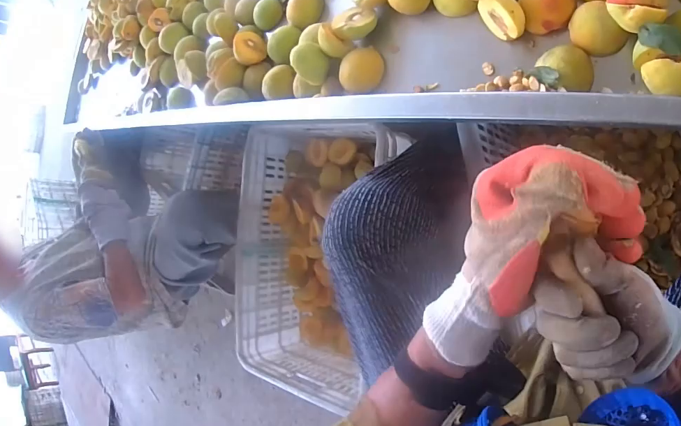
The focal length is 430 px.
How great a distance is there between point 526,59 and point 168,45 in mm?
752

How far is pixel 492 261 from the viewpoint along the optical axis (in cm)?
25.7

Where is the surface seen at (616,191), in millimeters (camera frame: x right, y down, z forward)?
(157, -11, 210)

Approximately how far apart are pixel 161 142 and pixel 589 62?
4.183 ft

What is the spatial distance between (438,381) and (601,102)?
10.39 inches

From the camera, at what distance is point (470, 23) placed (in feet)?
1.400

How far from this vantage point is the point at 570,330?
0.245m

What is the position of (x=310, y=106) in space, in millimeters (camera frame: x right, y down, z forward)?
(-42, -136, 544)

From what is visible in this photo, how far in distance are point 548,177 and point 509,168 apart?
0.140ft

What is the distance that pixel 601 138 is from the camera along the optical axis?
625 millimetres

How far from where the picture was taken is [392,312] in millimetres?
439

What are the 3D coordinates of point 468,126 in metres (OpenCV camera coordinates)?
(0.175, -0.120, 0.566)

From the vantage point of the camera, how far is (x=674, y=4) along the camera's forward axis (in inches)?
11.26

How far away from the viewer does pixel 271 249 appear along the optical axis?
94.7cm

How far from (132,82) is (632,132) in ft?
3.938

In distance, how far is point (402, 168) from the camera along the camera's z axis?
0.500 meters

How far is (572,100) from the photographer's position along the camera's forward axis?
12.14 inches
